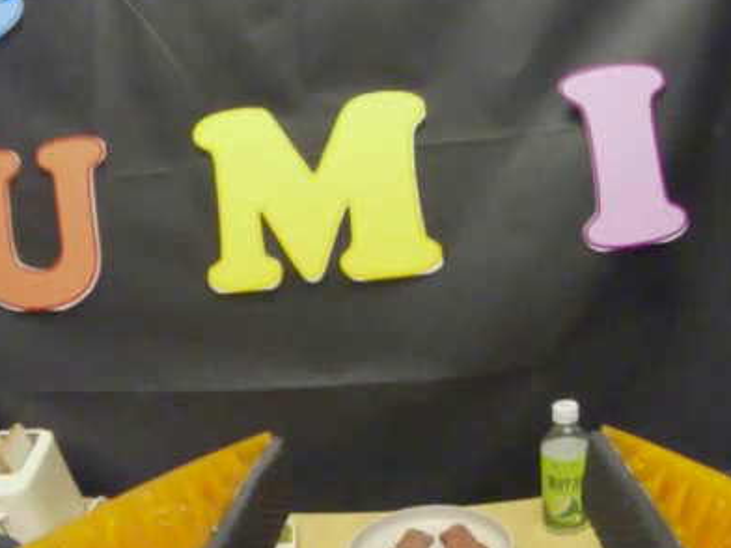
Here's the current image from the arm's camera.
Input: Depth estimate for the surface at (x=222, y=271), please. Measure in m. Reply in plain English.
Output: Measured from the camera, the surface at (x=222, y=271) is 0.890 m away.
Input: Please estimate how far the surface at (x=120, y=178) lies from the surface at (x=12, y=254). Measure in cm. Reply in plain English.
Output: The direct distance between the surface at (x=120, y=178) and the surface at (x=12, y=254) works out to 24.6 cm.
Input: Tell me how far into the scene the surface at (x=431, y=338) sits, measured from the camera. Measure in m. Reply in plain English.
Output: From the viewpoint of this photo, the surface at (x=431, y=338) is 0.872 m away.
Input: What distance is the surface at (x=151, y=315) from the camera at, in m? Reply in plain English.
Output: Relative to the camera, the surface at (x=151, y=315) sits at a depth of 0.896 m.
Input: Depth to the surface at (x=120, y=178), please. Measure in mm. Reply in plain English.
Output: The surface at (x=120, y=178) lies at roughly 867 mm from the camera.
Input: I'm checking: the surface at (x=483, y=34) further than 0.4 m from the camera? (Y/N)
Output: Y
